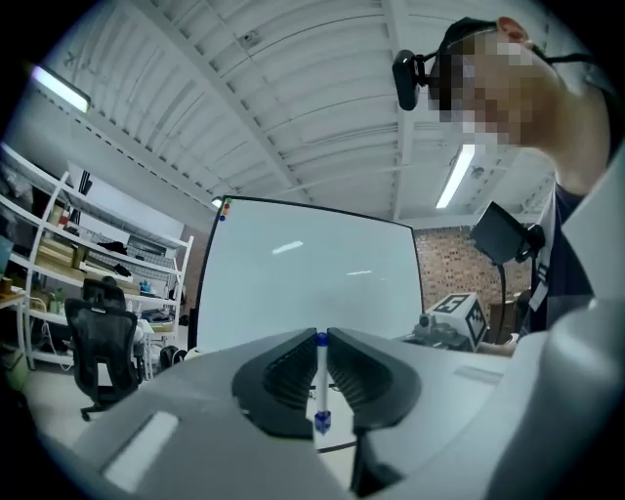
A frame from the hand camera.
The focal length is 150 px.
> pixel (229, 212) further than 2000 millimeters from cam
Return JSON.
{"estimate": false}
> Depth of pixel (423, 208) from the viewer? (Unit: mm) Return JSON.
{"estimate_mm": 2419}
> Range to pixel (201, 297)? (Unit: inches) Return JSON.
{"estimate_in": 20.5}
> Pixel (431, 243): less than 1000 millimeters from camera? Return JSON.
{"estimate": false}
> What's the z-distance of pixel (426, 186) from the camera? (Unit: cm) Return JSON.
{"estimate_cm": 188.8}
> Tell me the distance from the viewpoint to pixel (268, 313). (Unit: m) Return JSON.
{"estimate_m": 0.576}
